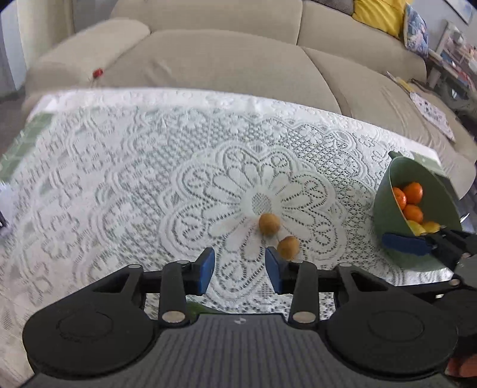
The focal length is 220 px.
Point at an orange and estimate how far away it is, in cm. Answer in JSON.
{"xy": [413, 192], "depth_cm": 29.5}
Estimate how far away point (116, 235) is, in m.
0.23
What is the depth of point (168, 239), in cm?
24.4
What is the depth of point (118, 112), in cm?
36.6
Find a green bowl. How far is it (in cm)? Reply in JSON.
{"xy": [396, 173], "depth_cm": 30.4}
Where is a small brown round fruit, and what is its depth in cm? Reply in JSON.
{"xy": [289, 247], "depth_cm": 23.8}
